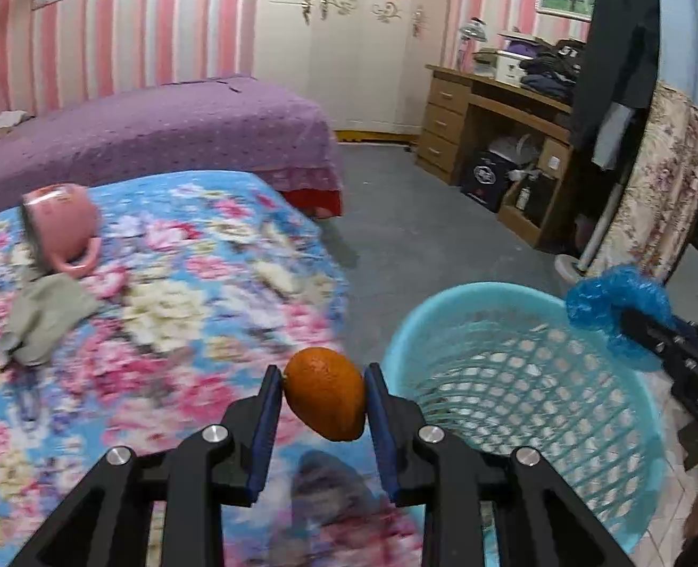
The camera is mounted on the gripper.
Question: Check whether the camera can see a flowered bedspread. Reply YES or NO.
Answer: YES.

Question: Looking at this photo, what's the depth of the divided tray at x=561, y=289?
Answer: No divided tray in view, so I can't say.

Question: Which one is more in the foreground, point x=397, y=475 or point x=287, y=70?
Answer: Point x=397, y=475 is nearer the lens.

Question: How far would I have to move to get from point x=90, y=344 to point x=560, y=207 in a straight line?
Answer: Roughly 1762 mm in a straight line.

